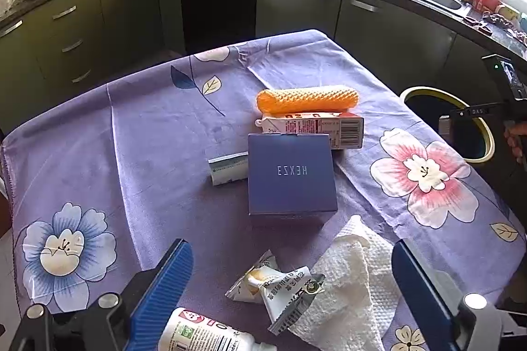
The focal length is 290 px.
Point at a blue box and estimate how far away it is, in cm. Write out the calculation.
Pixel: (289, 167)
Opposite edges: (248, 175), (333, 175)
Size in pixels = 333 - 248 = 85 px
Real size ~ 7.5 cm
Distance = focal length * real size / size in pixels = 290 * 7.5 / 85 = 25.6 cm
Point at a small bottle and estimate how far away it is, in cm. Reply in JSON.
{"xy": [197, 342], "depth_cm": 16.4}
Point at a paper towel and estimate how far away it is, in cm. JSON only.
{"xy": [346, 322], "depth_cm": 21.4}
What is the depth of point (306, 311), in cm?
21.6
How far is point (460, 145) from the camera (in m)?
0.588
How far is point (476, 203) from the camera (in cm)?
32.3
